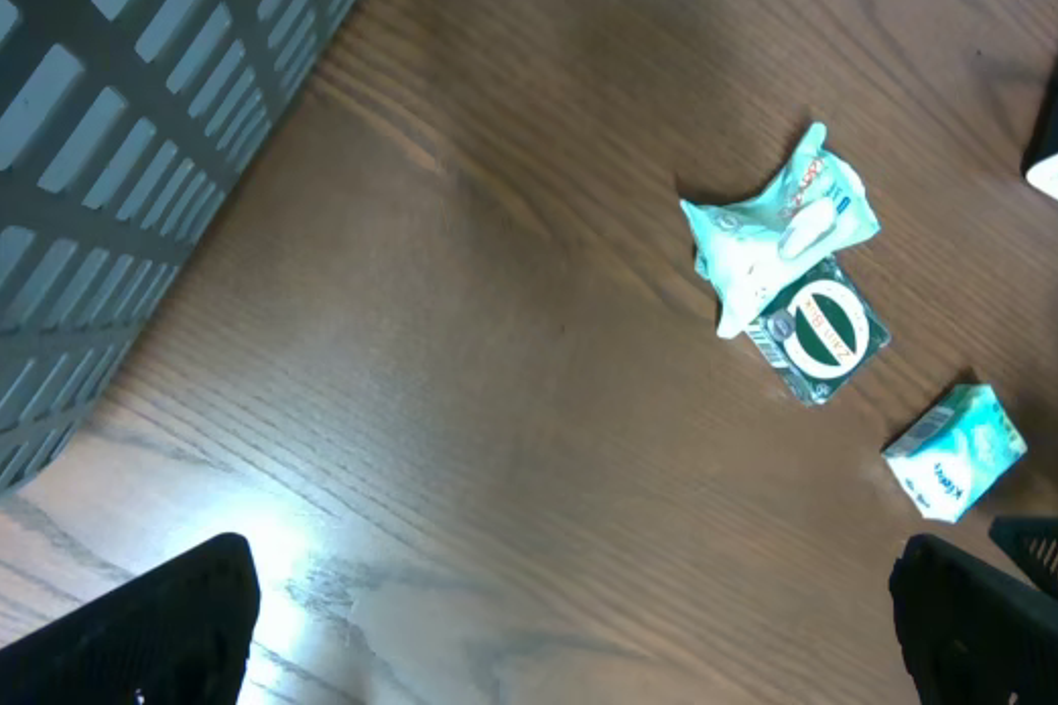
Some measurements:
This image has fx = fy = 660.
* **depth at the teal packet near 959,447:** 390 mm
* **the teal packet near 959,447 actual length:** 77 mm
